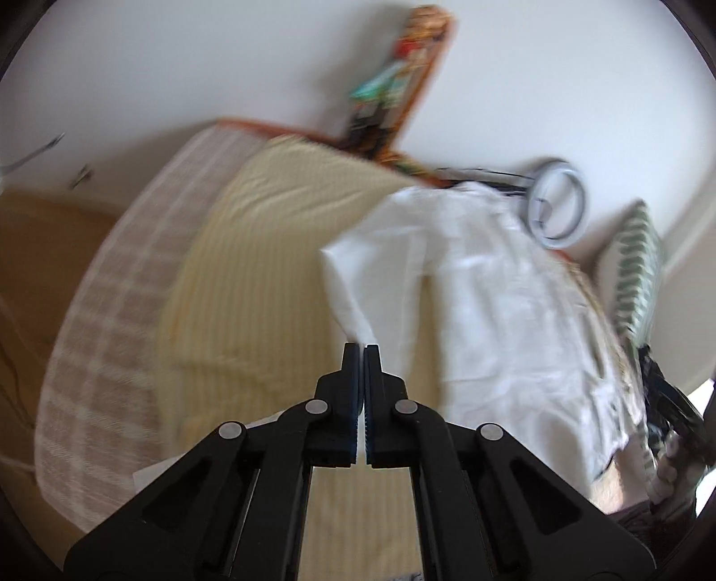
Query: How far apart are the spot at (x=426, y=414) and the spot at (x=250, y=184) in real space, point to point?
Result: approx 31.0 centimetres
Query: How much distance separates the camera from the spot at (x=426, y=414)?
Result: About 7.1 centimetres from the camera.
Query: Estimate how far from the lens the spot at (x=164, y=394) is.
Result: 13.7 centimetres.
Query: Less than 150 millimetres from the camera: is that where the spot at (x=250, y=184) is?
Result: no
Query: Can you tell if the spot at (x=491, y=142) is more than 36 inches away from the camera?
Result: no
